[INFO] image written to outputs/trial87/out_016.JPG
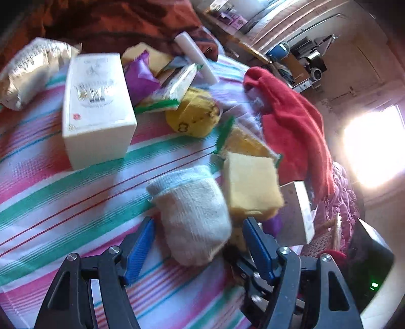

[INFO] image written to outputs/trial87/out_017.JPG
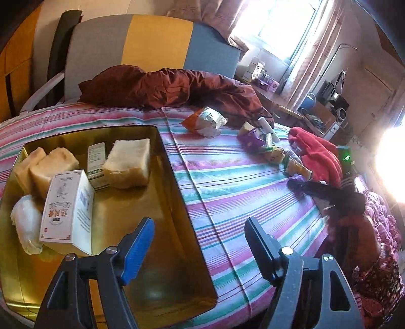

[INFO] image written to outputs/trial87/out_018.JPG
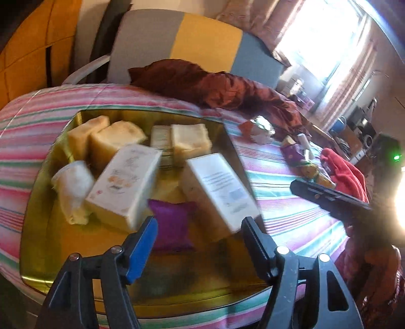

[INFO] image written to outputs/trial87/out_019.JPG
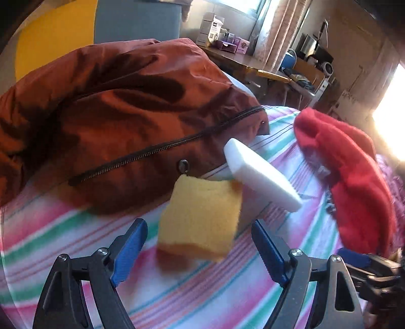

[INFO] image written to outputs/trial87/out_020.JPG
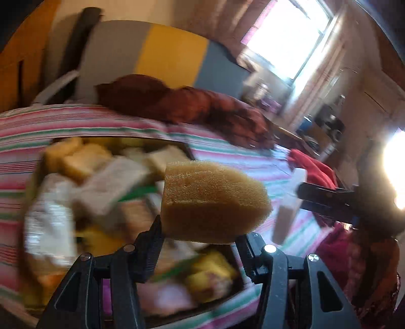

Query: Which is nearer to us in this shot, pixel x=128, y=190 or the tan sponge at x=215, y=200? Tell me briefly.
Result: The tan sponge at x=215, y=200 is closer to the camera.
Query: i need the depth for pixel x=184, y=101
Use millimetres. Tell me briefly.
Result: Close to 389 mm.
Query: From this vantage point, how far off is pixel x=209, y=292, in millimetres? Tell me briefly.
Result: Around 131 mm.
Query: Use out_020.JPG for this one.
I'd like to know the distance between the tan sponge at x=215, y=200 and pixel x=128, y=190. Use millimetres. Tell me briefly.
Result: I'd say 141 mm.
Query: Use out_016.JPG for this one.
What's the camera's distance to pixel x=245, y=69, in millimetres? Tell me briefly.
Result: 400 mm, roughly.
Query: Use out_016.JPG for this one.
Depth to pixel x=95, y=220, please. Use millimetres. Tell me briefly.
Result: Around 97 mm.
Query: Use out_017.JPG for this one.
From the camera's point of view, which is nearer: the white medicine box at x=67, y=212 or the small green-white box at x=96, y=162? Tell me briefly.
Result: The white medicine box is closest.
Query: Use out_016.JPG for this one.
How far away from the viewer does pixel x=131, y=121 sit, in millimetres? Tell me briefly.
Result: Maybe 90 mm.
